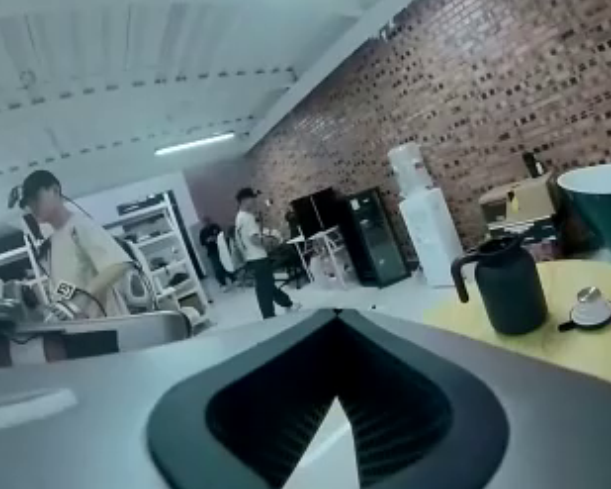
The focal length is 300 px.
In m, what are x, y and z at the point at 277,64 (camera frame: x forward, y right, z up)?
(3.243, -0.391, 2.192)

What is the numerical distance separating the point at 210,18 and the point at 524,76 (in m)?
2.586

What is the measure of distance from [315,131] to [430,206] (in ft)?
6.615

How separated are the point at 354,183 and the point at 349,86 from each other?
114.6 cm

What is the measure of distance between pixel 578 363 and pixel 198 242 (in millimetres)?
5675

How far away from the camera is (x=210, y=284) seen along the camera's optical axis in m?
5.763

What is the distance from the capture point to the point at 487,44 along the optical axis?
163.2 centimetres

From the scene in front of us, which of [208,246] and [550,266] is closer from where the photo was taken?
[550,266]

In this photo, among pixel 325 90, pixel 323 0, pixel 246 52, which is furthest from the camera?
pixel 325 90

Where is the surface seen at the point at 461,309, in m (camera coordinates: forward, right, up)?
(0.761, 0.418, -0.193)

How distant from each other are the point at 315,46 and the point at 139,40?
199.8 cm

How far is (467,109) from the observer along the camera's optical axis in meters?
2.010

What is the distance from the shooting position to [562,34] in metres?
1.200

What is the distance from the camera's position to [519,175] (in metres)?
1.913

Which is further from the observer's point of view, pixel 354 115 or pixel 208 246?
pixel 208 246

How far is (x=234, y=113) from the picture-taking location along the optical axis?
4398 mm

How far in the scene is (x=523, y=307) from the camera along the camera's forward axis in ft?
1.700

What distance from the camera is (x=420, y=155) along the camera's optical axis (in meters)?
2.378

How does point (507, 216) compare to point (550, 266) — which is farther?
point (507, 216)

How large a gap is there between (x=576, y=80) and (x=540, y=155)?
60.0cm

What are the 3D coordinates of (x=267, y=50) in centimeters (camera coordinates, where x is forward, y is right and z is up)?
(286.6, -47.2, 212.5)

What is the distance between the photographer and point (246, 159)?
18.502 ft

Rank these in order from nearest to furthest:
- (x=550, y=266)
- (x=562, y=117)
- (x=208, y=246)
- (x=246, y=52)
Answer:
(x=550, y=266) < (x=562, y=117) < (x=246, y=52) < (x=208, y=246)
